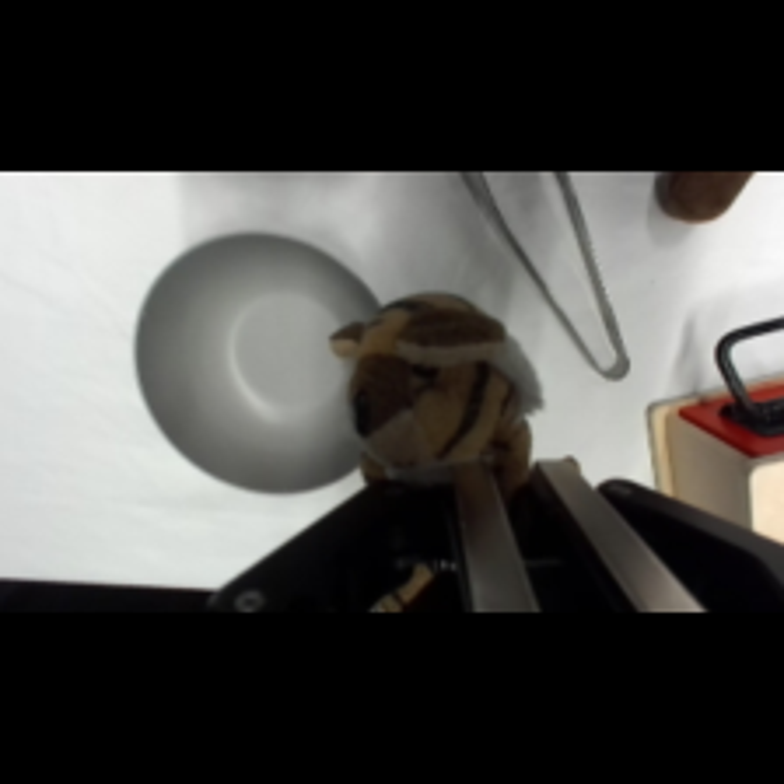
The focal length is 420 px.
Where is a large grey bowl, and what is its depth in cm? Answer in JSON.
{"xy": [239, 369], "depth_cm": 33.8}
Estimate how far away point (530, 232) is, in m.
0.306
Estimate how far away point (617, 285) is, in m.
0.315
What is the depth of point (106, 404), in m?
0.356
